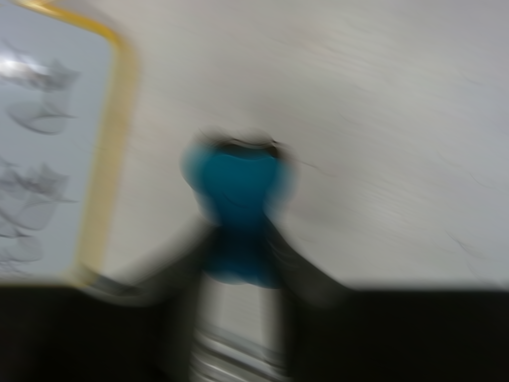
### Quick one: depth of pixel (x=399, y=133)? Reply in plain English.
About 18.6 cm from the camera.

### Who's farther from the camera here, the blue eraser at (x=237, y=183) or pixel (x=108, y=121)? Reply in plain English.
I think pixel (x=108, y=121).

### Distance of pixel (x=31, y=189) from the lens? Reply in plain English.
Approximately 26.2 cm.

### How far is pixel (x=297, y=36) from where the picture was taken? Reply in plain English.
Close to 18.2 cm.

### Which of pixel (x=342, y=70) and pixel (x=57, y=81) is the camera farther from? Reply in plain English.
My answer is pixel (x=57, y=81).

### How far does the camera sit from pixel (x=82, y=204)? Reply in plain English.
Roughly 25.5 cm from the viewpoint.

